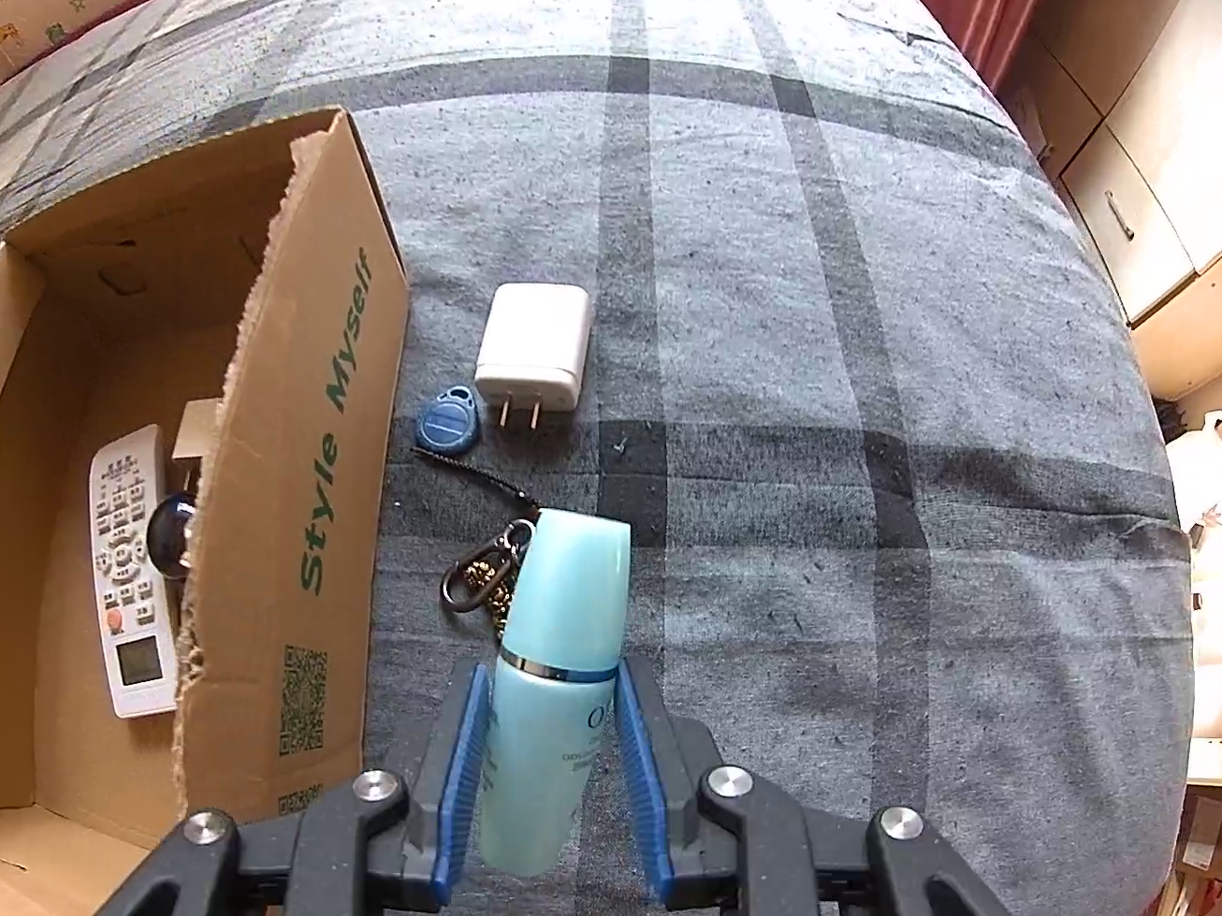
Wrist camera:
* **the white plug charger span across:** 0.043 metres
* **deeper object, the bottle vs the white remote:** the white remote
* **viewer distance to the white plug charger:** 0.224 metres
